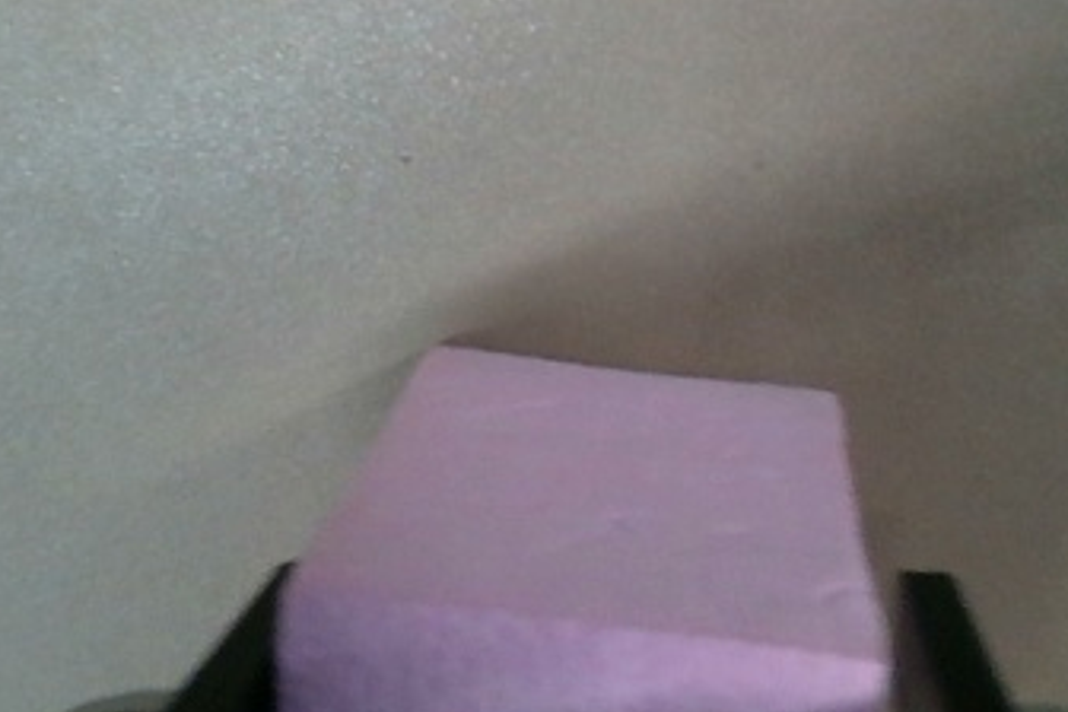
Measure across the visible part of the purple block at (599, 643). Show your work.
True span ≈ 5.9 cm
Edges: (281, 643), (882, 643)
Span in the image = 882 − 281 = 601 px
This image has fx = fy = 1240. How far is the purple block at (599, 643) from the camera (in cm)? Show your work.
Depth = focal length × true span ÷ span in the image = 1240 × 5.9 ÷ 601 = 12.2 cm
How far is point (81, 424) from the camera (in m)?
0.187
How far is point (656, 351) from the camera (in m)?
0.179
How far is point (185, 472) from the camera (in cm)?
18.8
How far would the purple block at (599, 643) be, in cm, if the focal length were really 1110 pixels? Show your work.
Depth = focal length × true span ÷ span in the image = 1110 × 5.9 ÷ 601 = 10.9 cm
